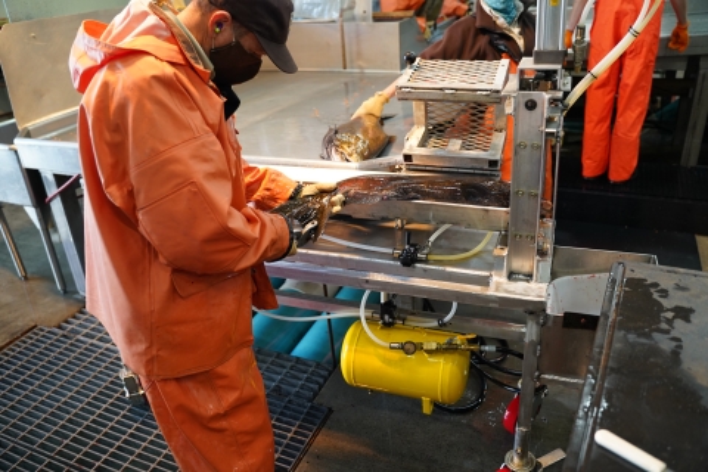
Tell me the distance from the camera to the perforated metal plate at pixel (453, 80). Give it in feet.
It's about 9 ft away.
Tell me the distance from the camera to the black face mask. Give it in feet.
It's about 8 ft away.
Tell me the distance from the camera to the yellow cylinder. Give it in feet.
It's about 10 ft away.
How long do you think the perforated metal plate at pixel (453, 80) is, in feet?
1 ft or so.
